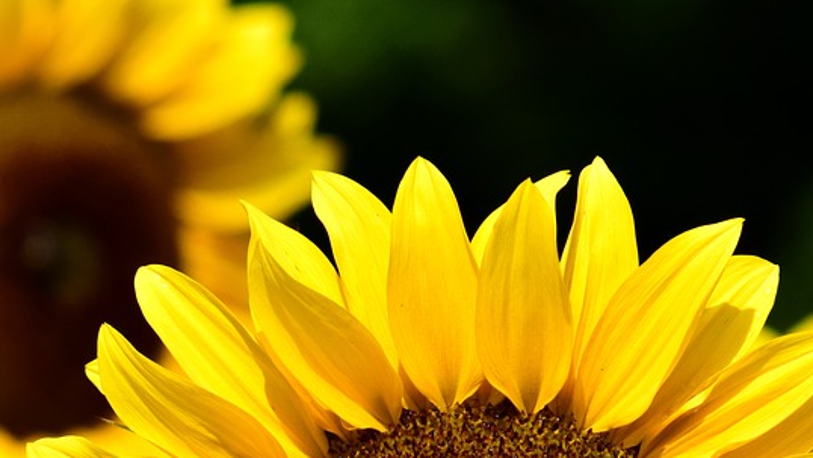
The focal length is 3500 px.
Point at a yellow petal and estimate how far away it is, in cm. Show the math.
Location: (432, 289)
Opposite edges: (420, 159), (445, 408)
Apparent span = √((445 − 420)² + (408 − 159)²) = 250 px
Actual span ≈ 4.0 cm
Depth = focal length × actual span / apparent span = 3500 × 4.0 / 250 = 56.0 cm
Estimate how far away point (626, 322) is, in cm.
56.0
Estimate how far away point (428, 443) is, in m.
0.576
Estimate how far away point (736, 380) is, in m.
0.562
